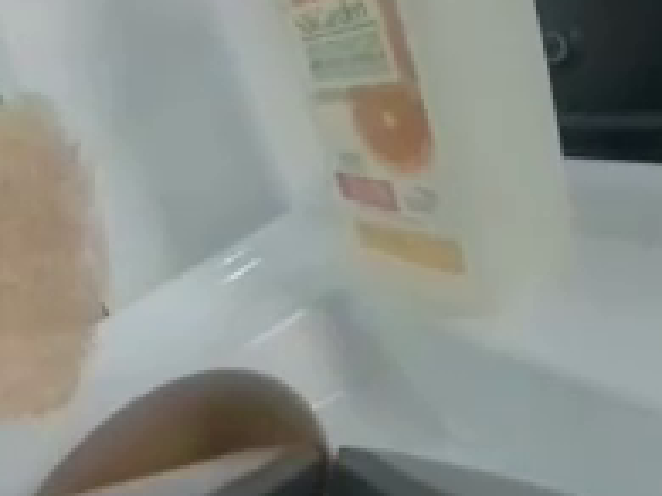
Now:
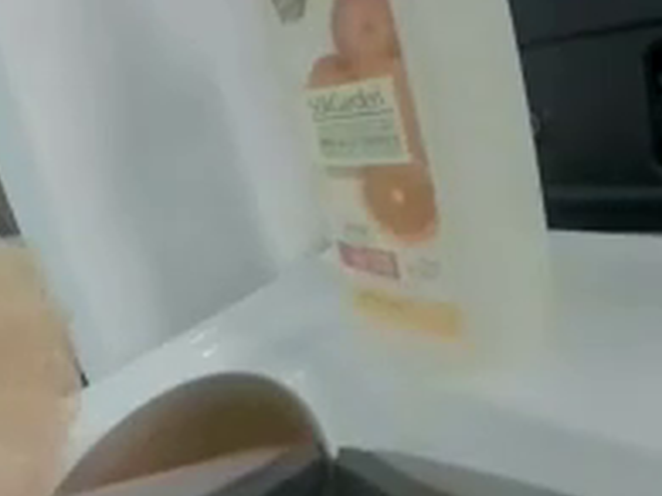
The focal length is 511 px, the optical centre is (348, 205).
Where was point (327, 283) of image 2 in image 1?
[328, 218]
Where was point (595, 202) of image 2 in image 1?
[622, 130]
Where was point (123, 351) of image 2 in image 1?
[129, 288]
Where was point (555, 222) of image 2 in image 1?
[573, 151]
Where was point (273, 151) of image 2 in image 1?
[277, 81]
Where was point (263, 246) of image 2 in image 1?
[270, 181]
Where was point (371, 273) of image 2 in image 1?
[369, 205]
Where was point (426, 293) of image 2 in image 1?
[424, 228]
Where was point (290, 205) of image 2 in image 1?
[298, 138]
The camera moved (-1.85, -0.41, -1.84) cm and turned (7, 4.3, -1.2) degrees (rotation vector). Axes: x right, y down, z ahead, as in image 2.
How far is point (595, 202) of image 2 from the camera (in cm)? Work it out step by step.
Same point in image 1: (622, 130)
Lens distortion: too large to triangulate
Depth by eye ≈ 37.1 cm
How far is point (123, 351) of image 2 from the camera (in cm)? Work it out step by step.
Same point in image 1: (129, 288)
Lens distortion: too large to triangulate
Depth by eye ≈ 29.3 cm
